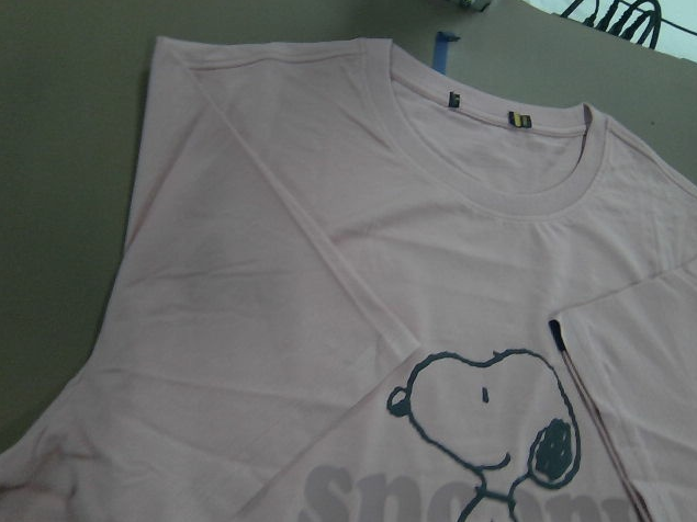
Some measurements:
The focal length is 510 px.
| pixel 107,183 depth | 27 cm |
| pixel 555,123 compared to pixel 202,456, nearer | pixel 202,456 |
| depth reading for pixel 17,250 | 25 cm |
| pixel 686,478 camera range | 31 cm |
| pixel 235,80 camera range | 31 cm |
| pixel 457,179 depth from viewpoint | 33 cm |
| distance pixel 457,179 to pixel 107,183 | 21 cm |
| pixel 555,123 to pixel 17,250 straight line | 35 cm |
